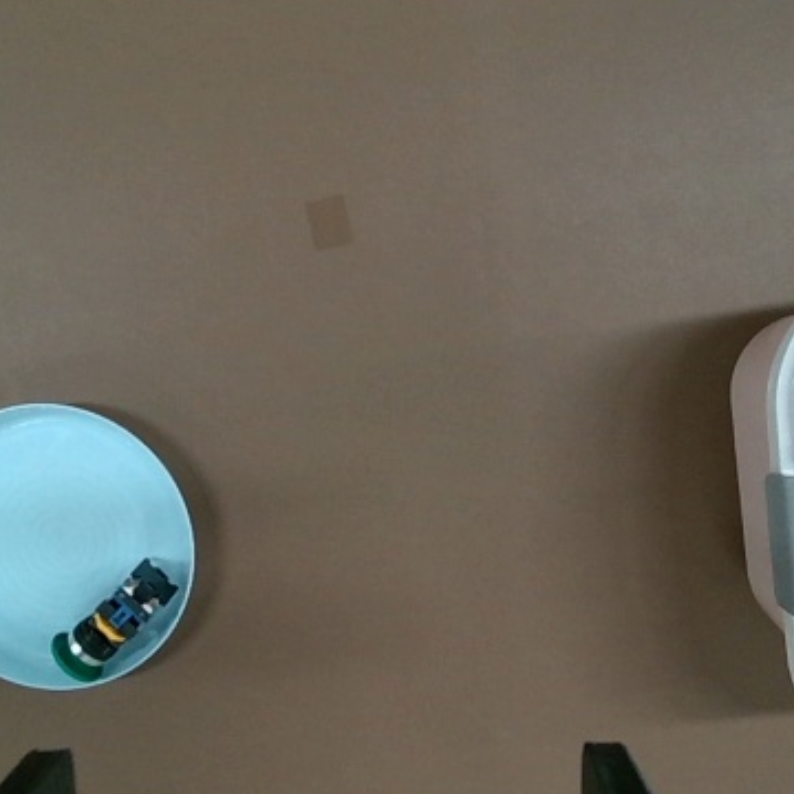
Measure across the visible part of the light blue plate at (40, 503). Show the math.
True span ≈ 18.4 cm
Edges: (50, 404), (50, 689)
Apparent span = 689 - 404 = 285 px
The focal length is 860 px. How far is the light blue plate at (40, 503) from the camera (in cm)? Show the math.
Depth = focal length × true span / apparent span = 860 × 18.4 / 285 = 55.5 cm
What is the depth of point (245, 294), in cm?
53.2
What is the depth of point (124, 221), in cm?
53.0
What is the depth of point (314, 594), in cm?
55.2
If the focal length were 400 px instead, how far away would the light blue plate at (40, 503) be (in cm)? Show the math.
Depth = focal length × true span / apparent span = 400 × 18.4 / 285 = 25.8 cm
